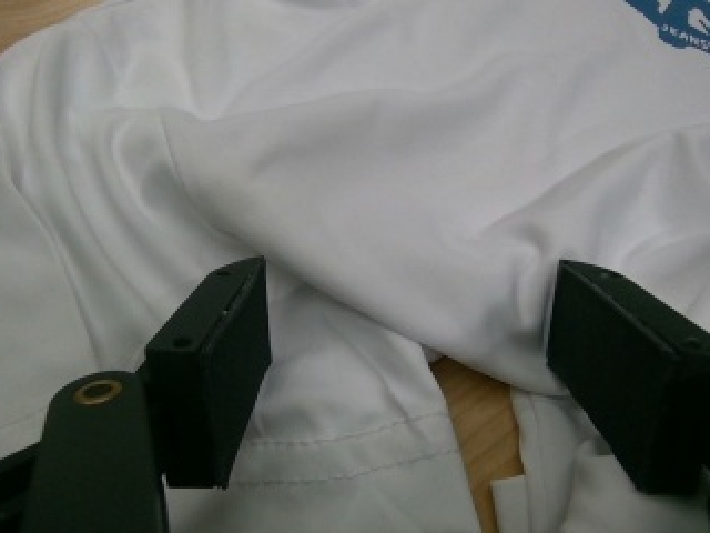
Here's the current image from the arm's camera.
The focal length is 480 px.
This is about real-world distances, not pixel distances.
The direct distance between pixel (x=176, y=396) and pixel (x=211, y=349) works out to 0.3 in.
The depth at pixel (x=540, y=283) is 3.8 in.
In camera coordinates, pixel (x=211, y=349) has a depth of 2.6 in.
